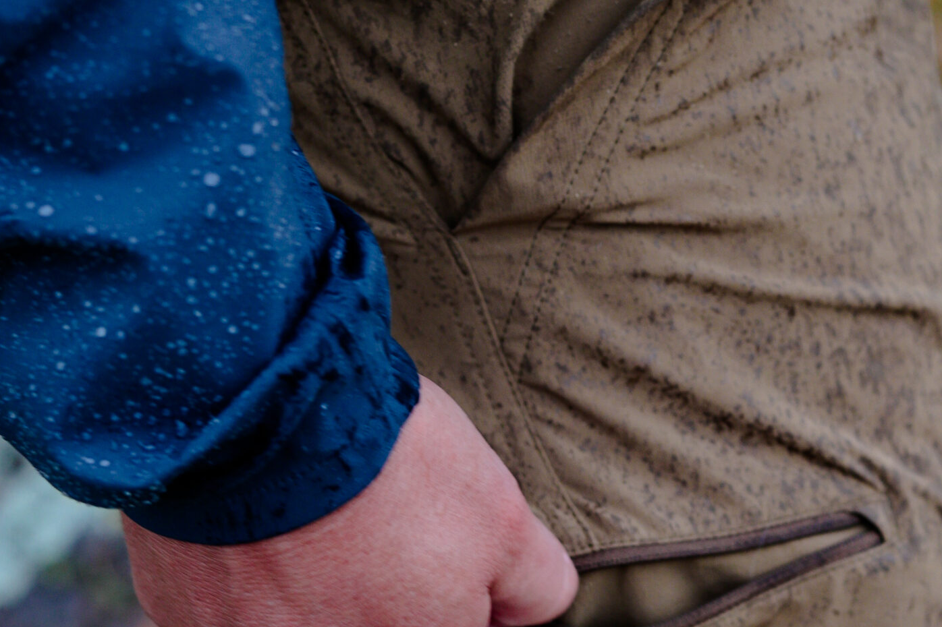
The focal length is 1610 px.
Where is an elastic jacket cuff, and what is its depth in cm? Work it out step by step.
Pixel: (328, 420)
Endpoints: (218, 545), (384, 265)
Size in pixels = √((384 − 218)² + (545 − 265)²) = 326 px
True size ≈ 9.2 cm
Distance = focal length × true size / size in pixels = 1610 × 9.2 / 326 = 45.4 cm
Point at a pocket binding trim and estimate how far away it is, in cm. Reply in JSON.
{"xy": [723, 549], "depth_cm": 53.4}
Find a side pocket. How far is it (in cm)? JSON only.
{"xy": [698, 577], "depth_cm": 53.7}
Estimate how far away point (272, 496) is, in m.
0.455
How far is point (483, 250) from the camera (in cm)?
53.2
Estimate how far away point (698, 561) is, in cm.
53.7
